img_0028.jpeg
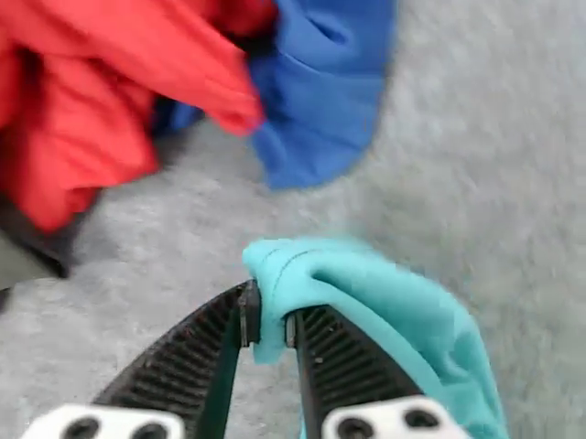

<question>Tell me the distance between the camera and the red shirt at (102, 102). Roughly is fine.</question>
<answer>8 inches</answer>
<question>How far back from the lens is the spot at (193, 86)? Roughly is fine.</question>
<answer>7 inches</answer>
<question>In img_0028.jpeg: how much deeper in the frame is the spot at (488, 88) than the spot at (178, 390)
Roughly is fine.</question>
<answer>6 inches</answer>
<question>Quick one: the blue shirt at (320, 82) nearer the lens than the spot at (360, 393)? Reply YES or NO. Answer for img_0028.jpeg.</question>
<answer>NO</answer>
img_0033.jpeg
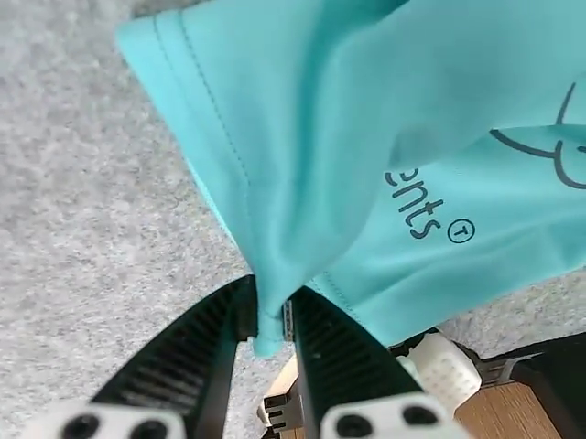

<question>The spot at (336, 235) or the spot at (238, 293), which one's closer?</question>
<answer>The spot at (238, 293)</answer>
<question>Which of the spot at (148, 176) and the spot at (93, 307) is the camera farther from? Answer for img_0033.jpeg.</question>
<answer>The spot at (93, 307)</answer>
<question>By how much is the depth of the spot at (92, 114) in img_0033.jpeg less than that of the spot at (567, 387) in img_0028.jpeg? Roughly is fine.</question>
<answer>5 inches</answer>
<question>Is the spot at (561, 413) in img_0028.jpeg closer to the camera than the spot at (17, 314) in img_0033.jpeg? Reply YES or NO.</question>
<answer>NO</answer>
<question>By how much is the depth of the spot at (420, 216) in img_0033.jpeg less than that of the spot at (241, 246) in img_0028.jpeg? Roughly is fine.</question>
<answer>3 inches</answer>
